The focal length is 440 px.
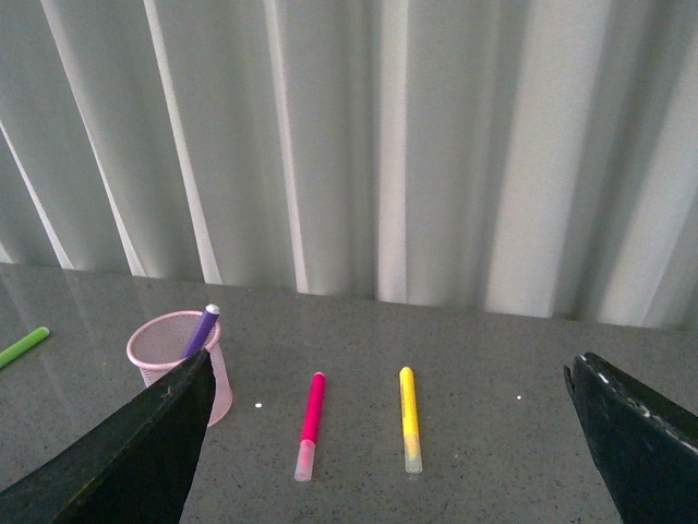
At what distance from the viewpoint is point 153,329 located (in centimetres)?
46.0

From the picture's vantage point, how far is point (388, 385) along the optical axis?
0.511 m

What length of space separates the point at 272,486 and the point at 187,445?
1.172 feet

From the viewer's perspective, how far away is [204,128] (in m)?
0.589

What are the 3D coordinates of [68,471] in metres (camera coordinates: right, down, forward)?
(-0.041, 0.030, 0.063)

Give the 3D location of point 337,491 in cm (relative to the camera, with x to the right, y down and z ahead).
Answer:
(-1.1, 20.4, 39.3)

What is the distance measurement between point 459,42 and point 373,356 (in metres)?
0.387

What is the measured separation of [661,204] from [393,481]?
448 mm

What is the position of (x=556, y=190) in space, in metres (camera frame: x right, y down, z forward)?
(0.256, -0.095, 0.533)

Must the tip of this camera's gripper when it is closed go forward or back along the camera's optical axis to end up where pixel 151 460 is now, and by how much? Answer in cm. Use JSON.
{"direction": "back", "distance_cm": 2.6}

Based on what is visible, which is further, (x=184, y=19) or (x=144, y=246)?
(x=144, y=246)

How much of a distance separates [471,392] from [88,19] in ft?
2.199

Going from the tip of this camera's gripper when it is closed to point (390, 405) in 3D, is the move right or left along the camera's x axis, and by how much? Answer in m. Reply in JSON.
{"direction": "right", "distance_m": 0.039}

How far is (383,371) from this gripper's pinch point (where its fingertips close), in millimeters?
448

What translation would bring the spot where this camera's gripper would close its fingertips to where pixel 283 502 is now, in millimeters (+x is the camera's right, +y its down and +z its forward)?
(-67, 188, 285)

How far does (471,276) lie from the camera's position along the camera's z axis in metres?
0.659

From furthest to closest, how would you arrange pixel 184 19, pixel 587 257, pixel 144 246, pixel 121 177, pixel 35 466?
1. pixel 144 246
2. pixel 121 177
3. pixel 587 257
4. pixel 184 19
5. pixel 35 466

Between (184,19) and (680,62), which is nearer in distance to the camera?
(680,62)

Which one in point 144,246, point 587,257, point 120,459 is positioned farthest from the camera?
point 144,246

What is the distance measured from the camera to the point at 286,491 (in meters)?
0.395

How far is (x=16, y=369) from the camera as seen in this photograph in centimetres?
55.5

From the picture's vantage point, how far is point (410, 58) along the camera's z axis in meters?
0.482

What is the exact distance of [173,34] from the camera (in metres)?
0.522

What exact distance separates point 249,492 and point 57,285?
1.869ft

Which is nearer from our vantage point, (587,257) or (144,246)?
(587,257)

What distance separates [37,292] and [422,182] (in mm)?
662

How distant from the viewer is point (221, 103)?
1.919ft
